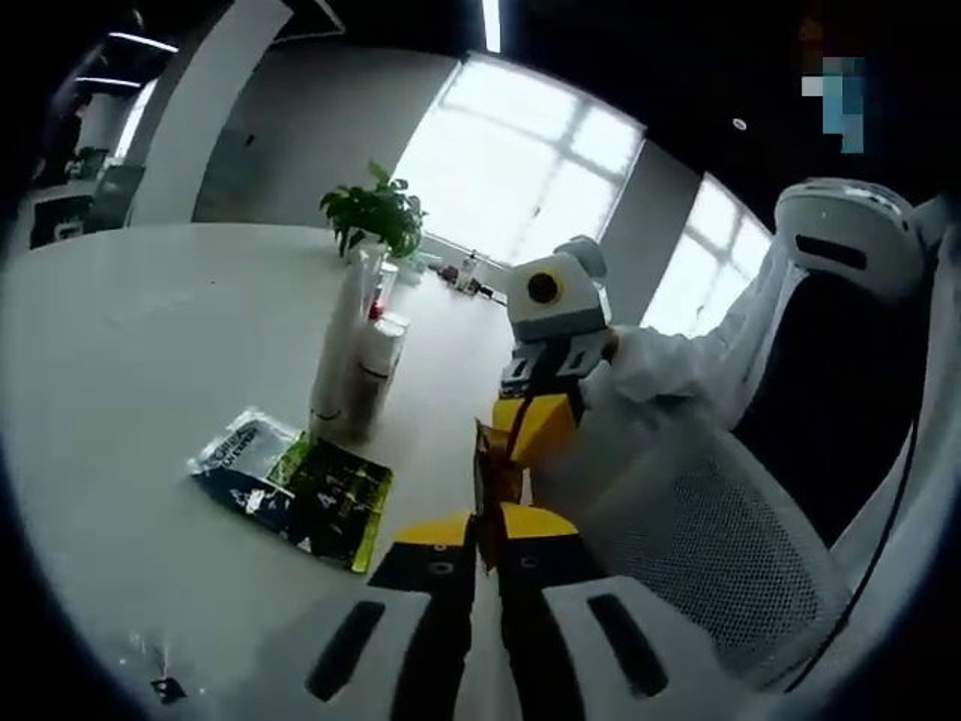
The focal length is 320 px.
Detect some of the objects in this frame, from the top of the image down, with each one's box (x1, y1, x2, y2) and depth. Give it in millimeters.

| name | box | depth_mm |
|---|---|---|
| green potted plant | [320, 161, 426, 258] | 921 |
| white plastic bottle | [308, 254, 368, 440] | 246 |

